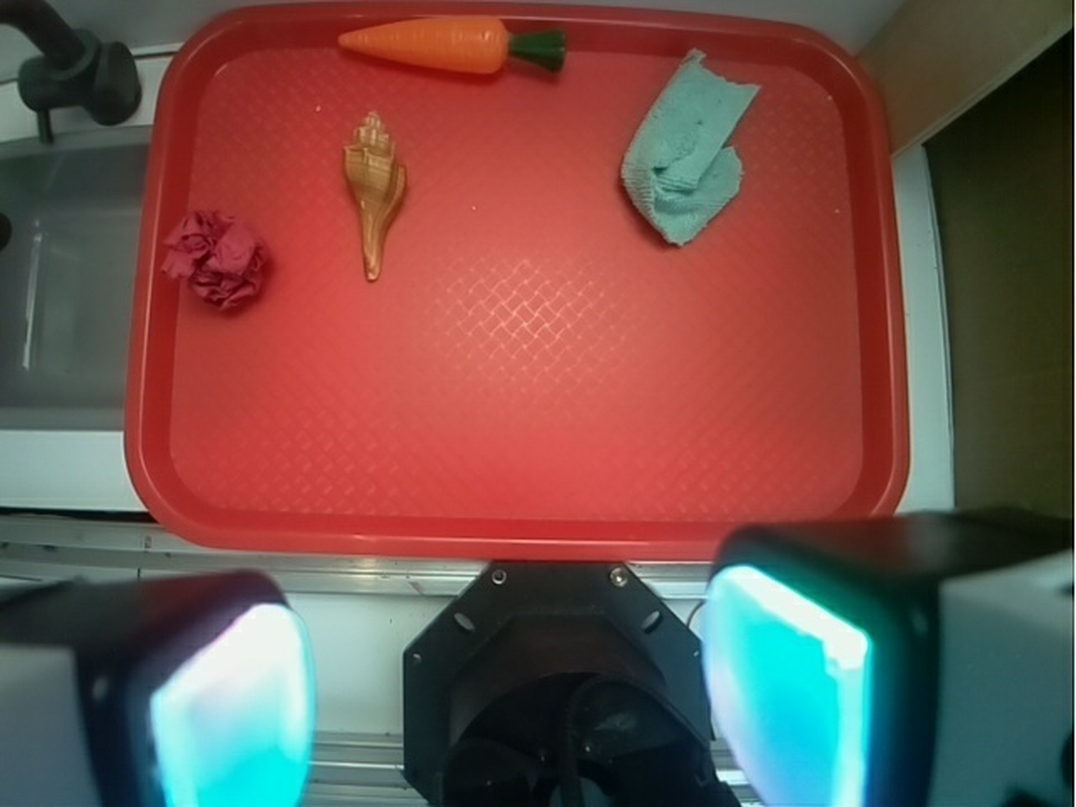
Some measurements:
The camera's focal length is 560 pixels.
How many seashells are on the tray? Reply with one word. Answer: One
Could you tell me whether the light blue rag seen at (x=683, y=148) would fit into a gap 1.1 inches wide? Answer: nope
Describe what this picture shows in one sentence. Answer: A red tray holds a toy carrot, a spiral shell, a folded teal cloth and a crumpled pinkish-red ball, with a small sink to its left and two blurry glowing gripper fingers at the bottom.
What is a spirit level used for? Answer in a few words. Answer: Checking that surfaces are level
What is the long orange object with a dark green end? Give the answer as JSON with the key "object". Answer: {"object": "toy carrot"}
How far from the camera would you say the red tray seen at (x=555, y=471) is? Answer: about 11.4 inches
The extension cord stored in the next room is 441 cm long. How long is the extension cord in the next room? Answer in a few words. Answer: 441 cm
What distance is the shell seen at (x=375, y=180) from the camera at? Answer: about 10.8 inches
